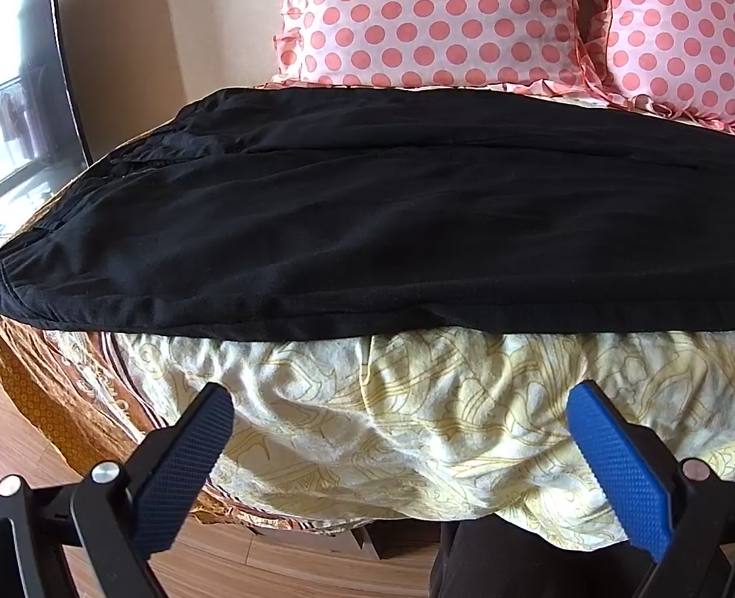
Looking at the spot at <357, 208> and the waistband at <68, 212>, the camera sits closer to the spot at <357, 208>.
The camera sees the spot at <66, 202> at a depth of 30.5 centimetres.
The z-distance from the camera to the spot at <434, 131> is 30.3 centimetres.
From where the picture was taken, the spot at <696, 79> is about 36.2 centimetres away.
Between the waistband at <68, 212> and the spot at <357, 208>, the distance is 27.8 centimetres.
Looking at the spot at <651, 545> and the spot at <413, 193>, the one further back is the spot at <413, 193>.
